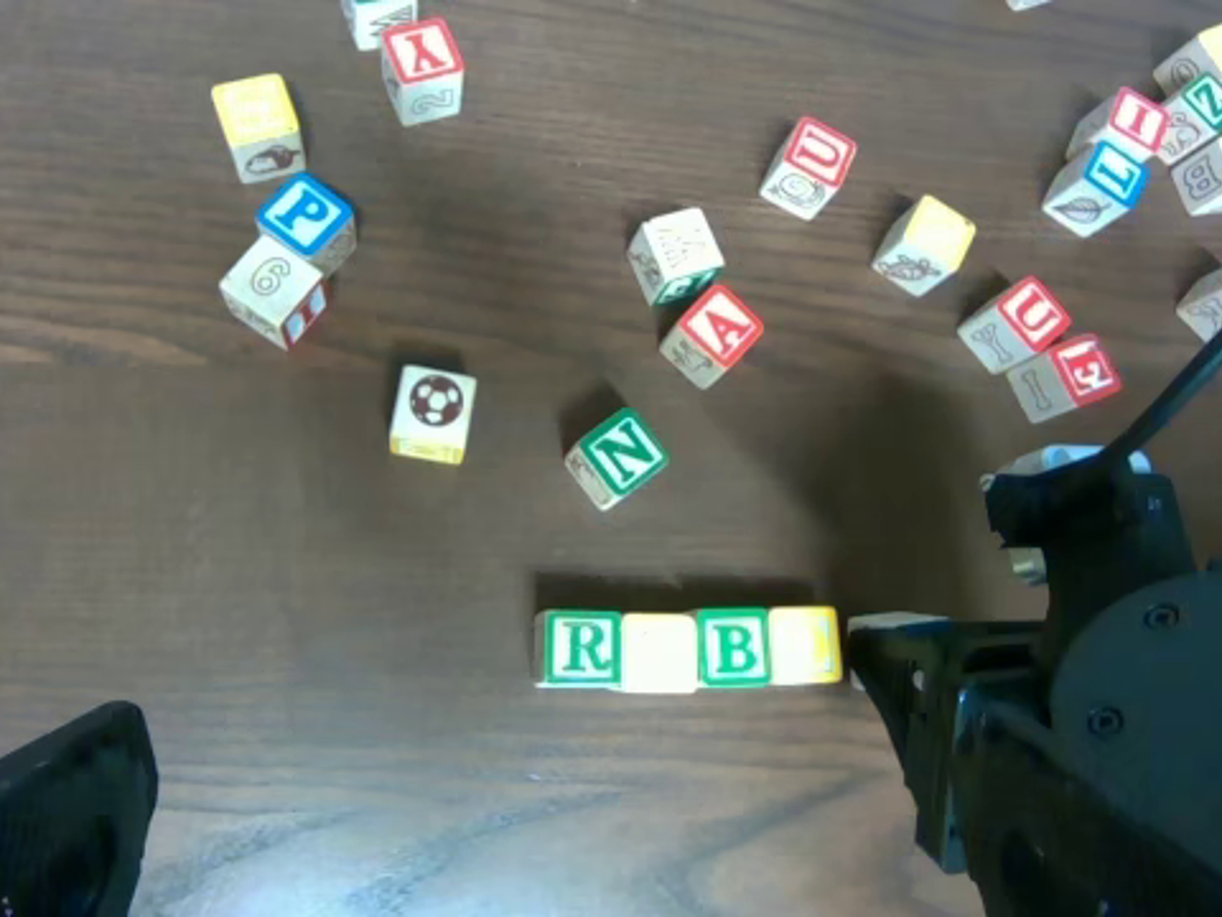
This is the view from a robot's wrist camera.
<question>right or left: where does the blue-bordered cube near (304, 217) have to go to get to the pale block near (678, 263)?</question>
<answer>right</answer>
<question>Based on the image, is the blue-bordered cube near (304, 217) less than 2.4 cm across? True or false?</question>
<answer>false</answer>
